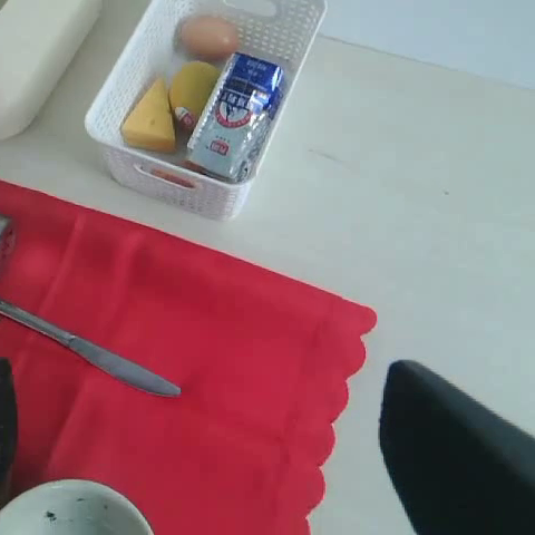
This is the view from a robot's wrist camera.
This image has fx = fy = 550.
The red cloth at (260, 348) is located 341 mm from the end effector's fingertips.
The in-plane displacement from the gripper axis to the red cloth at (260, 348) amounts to 56 mm right and 165 mm down.
